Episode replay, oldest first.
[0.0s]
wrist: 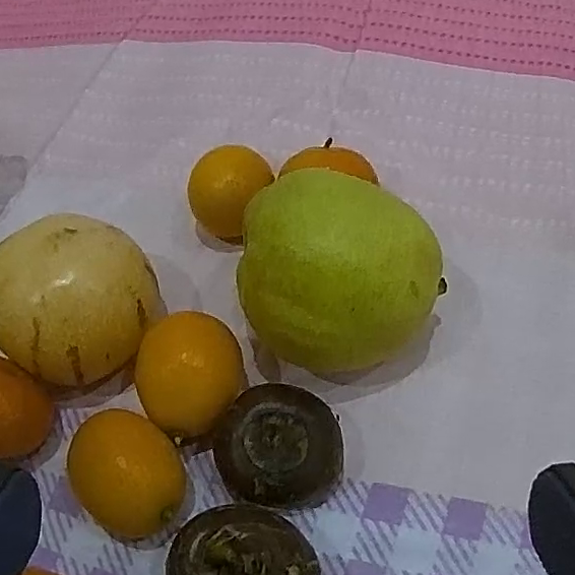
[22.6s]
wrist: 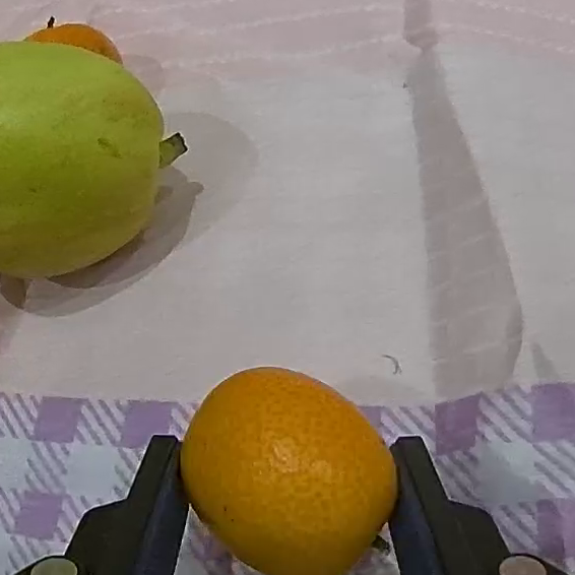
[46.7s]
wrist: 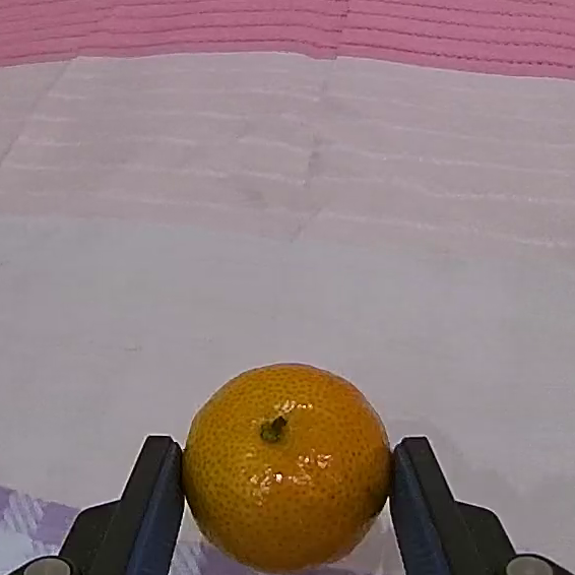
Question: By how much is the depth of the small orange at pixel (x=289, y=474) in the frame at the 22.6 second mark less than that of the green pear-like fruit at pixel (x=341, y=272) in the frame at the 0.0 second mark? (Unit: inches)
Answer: 3.1 inches

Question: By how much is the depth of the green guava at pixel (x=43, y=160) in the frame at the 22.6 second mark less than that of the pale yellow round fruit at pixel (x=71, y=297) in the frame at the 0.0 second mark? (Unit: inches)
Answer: 2.3 inches

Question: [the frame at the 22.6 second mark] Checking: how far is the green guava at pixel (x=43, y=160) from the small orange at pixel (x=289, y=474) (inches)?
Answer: approximately 3.5 inches

